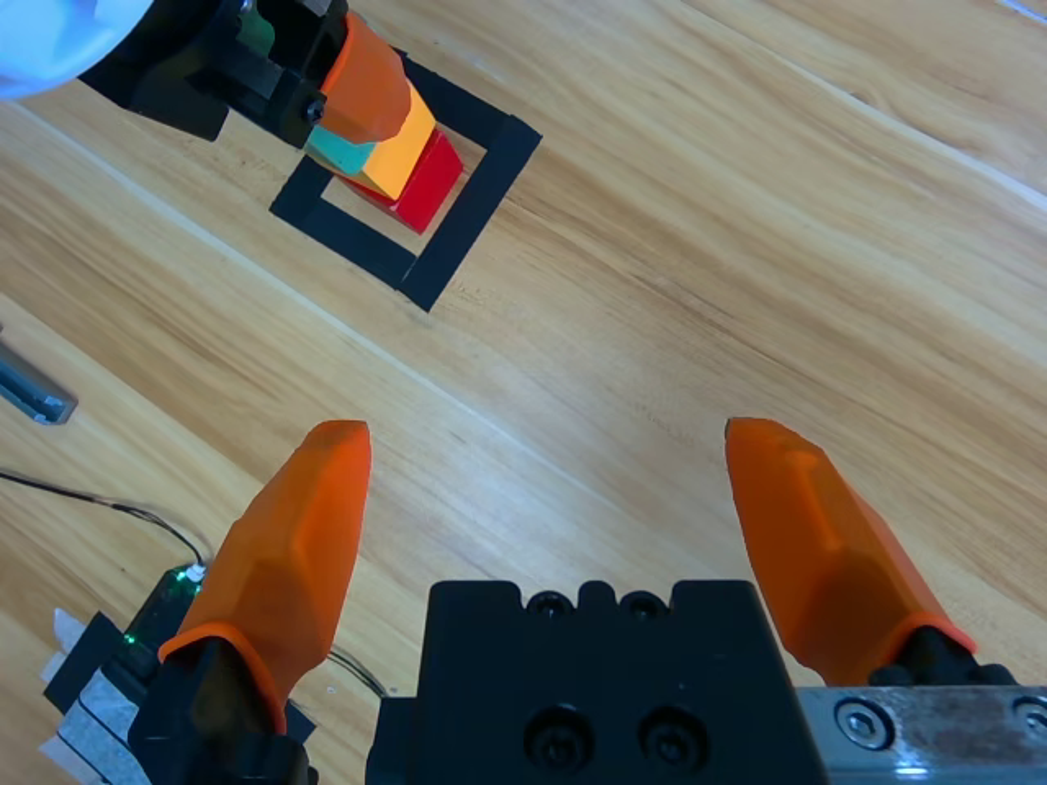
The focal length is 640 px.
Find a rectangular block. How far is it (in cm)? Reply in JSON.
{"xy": [390, 164], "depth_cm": 25.6}
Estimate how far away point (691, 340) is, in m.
0.299
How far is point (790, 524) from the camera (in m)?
0.116
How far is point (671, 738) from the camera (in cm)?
6.8
